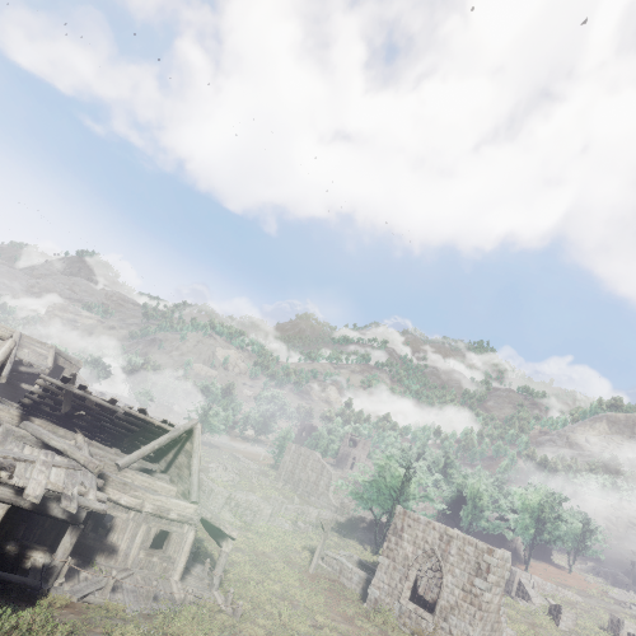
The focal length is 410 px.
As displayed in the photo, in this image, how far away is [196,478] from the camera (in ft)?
58.4

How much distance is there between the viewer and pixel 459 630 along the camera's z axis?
18345 millimetres

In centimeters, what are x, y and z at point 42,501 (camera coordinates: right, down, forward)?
(-865, 585, 1199)

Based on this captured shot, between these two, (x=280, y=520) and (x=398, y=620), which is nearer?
(x=398, y=620)

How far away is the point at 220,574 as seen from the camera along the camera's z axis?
667 inches

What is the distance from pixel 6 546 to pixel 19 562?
0.75 metres

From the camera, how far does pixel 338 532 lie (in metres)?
40.2

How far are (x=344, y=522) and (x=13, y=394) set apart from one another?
3597cm

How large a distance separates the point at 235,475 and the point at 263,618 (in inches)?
1431

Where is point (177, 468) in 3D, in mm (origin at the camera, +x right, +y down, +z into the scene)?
(-7268, 7920, 20086)

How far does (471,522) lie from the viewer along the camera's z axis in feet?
150

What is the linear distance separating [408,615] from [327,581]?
5.80m

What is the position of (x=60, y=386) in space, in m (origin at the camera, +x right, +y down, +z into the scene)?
(-12.37, 3.41, 18.86)

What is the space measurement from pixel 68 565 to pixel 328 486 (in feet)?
137

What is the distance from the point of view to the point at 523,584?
3286 centimetres

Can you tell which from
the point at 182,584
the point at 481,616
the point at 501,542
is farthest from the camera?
the point at 501,542

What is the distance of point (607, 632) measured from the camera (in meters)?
29.5

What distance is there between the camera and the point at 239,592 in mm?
17934

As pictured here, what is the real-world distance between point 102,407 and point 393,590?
1843cm

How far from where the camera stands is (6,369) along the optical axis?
24.3 metres

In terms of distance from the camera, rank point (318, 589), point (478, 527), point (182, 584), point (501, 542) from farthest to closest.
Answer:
point (501, 542), point (478, 527), point (318, 589), point (182, 584)

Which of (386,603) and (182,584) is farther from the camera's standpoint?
(386,603)
